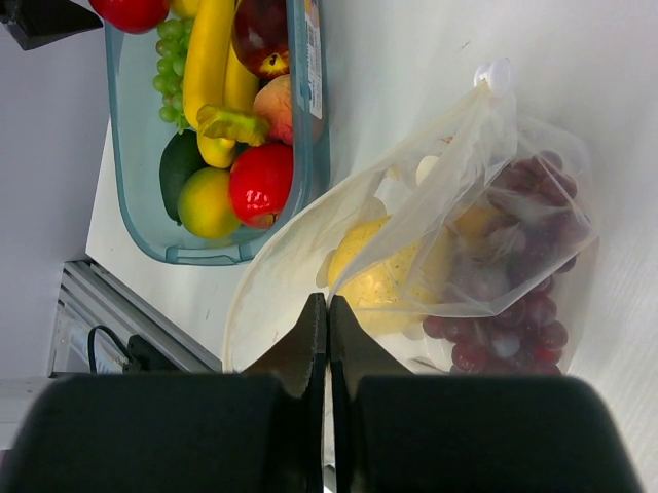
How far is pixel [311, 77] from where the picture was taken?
Around 334 mm
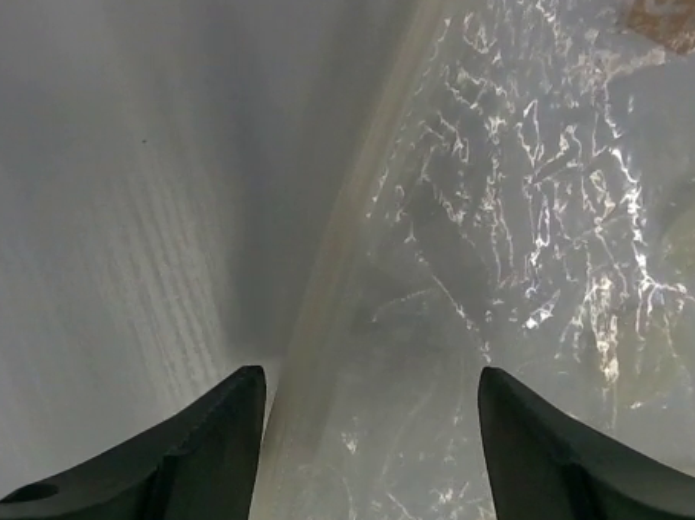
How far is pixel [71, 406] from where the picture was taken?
Around 165 mm
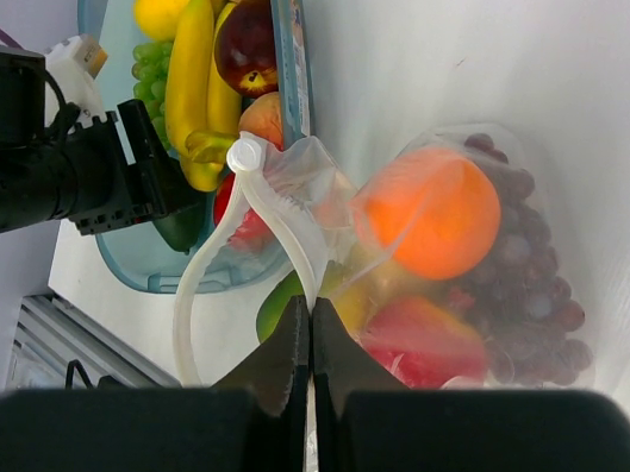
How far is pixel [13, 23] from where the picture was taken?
Around 559 mm
